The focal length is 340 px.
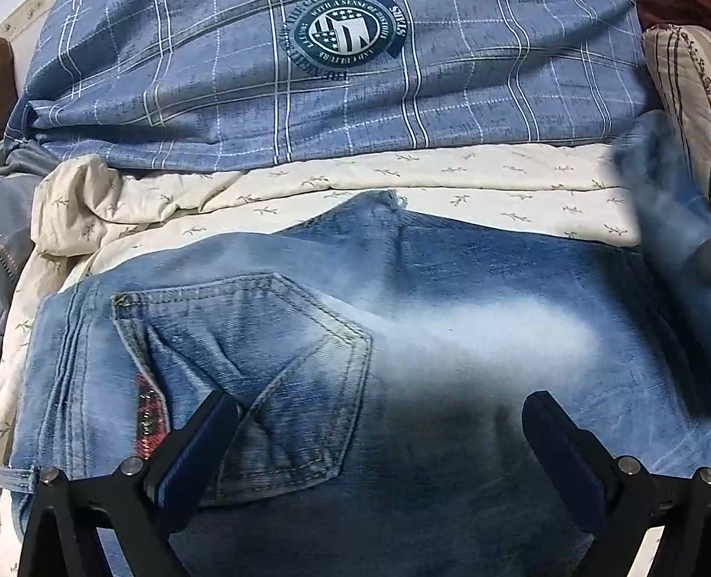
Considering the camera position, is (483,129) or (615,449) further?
(483,129)

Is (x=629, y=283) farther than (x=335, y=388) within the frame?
Yes

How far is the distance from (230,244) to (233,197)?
16.0 cm

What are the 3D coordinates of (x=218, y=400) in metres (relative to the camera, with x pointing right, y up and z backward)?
(-0.045, -0.036, -0.099)

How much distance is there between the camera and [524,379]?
0.474 feet

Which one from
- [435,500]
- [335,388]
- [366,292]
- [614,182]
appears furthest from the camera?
[614,182]

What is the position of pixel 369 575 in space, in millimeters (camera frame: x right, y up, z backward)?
(3, -99, -86)

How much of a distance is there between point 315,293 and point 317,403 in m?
0.055

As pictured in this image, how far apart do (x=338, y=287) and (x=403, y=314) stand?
0.120 feet

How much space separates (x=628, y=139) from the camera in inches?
15.26

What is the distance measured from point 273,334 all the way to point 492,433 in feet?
0.353

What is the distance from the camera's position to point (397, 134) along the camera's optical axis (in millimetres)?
360

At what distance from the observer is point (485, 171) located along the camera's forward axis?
0.320m

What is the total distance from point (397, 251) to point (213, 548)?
0.582 ft

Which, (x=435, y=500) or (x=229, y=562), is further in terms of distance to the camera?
(x=435, y=500)

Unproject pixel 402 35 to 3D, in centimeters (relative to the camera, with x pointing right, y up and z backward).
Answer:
(5.3, 31.7, -33.4)

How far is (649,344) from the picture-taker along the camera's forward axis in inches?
5.93

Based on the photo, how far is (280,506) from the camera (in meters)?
0.105

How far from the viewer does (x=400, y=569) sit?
0.088 m

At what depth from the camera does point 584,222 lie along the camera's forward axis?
0.253 meters

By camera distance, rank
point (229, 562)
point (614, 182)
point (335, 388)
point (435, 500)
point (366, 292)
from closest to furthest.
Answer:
1. point (229, 562)
2. point (435, 500)
3. point (335, 388)
4. point (366, 292)
5. point (614, 182)

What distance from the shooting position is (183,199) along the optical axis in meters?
0.317

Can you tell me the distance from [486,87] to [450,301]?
343mm
